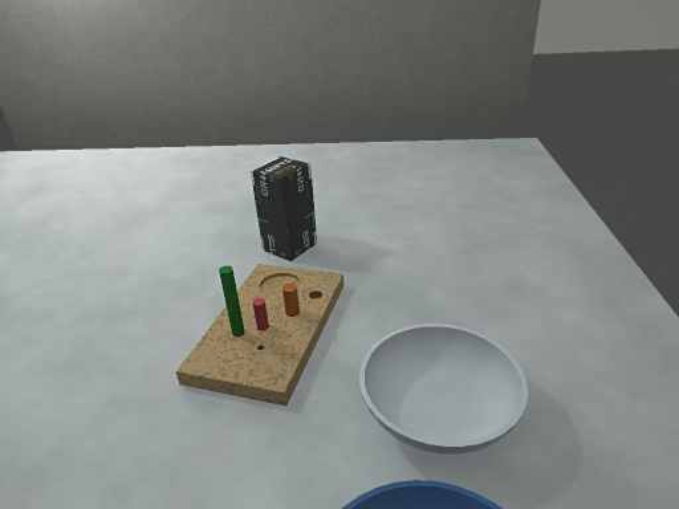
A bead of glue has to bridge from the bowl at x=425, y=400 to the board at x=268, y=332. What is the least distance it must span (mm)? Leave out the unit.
45
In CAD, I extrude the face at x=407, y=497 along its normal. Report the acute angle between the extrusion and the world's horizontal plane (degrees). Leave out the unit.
39
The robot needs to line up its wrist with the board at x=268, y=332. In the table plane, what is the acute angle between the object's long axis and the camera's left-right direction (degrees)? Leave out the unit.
74
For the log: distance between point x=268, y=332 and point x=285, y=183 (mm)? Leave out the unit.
128
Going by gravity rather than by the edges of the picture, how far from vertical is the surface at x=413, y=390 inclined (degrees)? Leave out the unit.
90
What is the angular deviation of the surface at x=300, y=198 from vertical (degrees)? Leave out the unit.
0
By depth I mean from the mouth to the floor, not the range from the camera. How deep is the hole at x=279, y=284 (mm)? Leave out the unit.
3
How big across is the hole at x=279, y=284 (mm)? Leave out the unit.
32
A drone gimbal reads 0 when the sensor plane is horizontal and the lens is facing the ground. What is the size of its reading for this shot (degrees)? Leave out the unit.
58
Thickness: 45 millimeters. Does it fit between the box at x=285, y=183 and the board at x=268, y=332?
no
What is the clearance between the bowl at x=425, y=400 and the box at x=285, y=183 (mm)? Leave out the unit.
151
